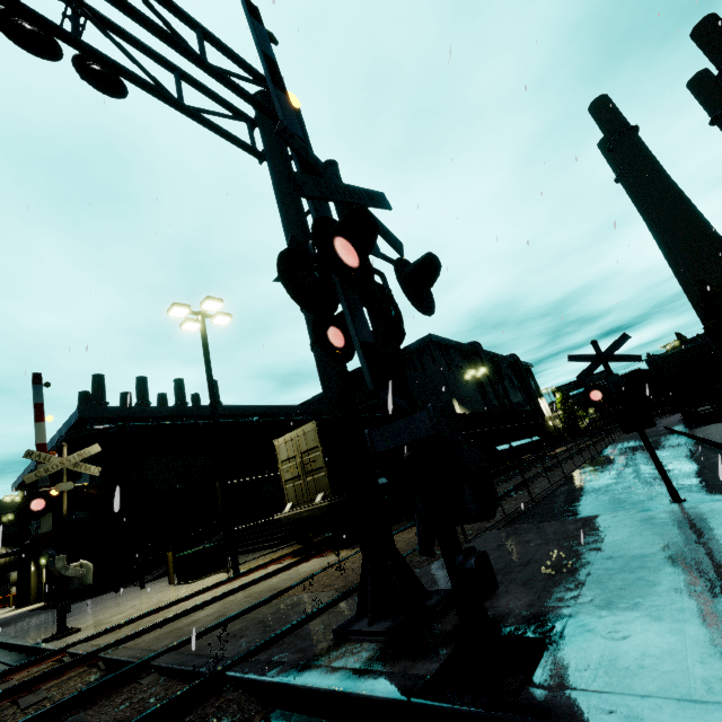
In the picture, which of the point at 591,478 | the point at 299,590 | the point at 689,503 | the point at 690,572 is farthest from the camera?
the point at 591,478

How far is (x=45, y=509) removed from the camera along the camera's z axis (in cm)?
1014

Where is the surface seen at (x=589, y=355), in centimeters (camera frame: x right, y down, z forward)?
(421, -9, 666)

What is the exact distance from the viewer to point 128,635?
6.88m

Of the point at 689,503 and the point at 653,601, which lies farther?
the point at 689,503

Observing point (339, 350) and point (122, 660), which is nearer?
point (339, 350)

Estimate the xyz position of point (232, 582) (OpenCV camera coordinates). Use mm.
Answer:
(-3724, 6448, 10500)

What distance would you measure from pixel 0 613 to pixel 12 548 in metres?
34.6

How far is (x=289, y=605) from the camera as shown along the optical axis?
6188 mm

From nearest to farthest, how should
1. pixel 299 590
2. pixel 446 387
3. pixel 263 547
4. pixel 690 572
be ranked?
pixel 690 572, pixel 299 590, pixel 263 547, pixel 446 387

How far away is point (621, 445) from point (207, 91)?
2756 centimetres

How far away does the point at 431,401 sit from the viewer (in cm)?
4141

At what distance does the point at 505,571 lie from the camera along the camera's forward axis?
4.75m

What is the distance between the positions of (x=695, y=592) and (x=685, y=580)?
0.29 meters

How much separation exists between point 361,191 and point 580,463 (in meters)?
17.6

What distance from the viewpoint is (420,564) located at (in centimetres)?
627

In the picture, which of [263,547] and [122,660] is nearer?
[122,660]

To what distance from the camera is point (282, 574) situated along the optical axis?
9414 mm

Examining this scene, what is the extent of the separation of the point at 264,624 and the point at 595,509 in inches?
272

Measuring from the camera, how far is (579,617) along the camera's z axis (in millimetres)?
3070

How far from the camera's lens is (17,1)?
4281 mm

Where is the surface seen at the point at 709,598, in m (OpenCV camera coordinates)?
(2.70, 1.84, 2.80)

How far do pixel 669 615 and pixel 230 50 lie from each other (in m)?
9.04
